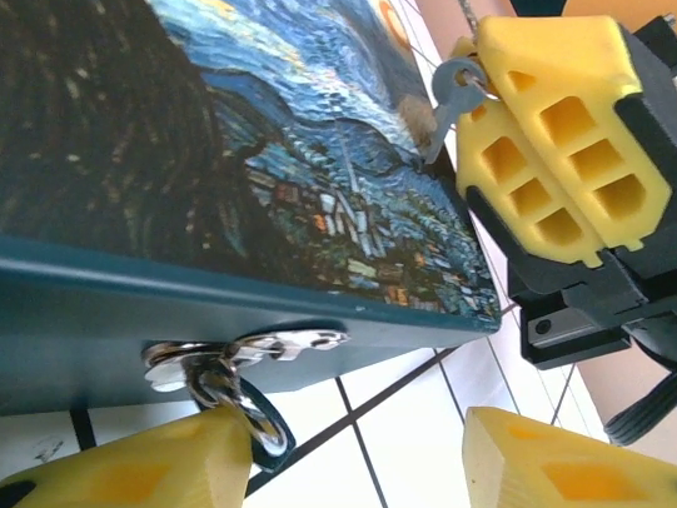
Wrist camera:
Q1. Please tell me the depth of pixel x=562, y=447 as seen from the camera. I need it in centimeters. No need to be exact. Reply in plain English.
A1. From where the picture was taken, pixel x=562, y=447 is about 7 centimeters away.

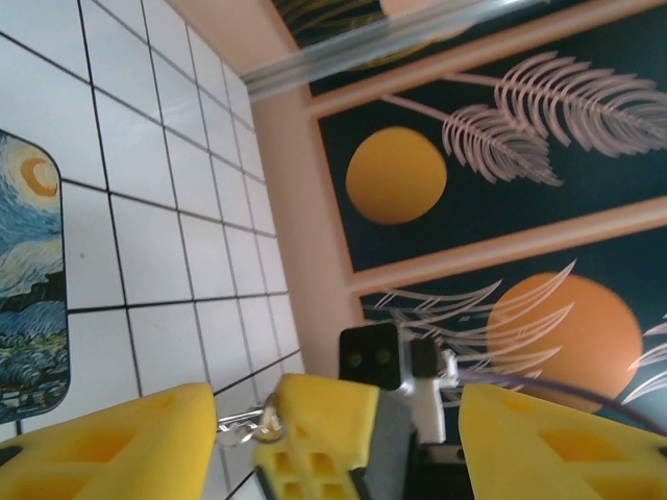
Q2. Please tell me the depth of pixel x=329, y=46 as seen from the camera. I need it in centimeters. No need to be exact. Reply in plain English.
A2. From where the picture was taken, pixel x=329, y=46 is about 77 centimeters away.

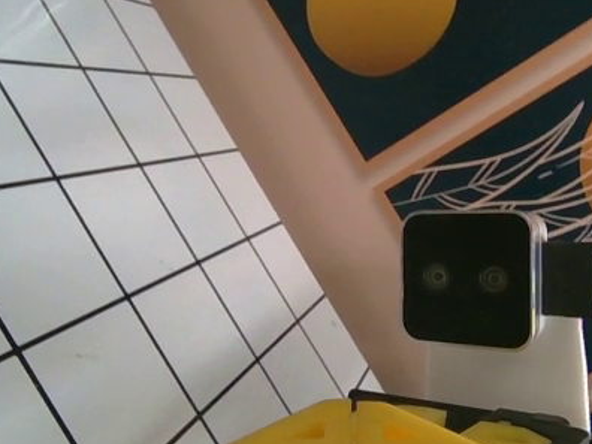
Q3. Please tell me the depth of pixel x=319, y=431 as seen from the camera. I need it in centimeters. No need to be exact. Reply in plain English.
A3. From where the picture was taken, pixel x=319, y=431 is about 8 centimeters away.

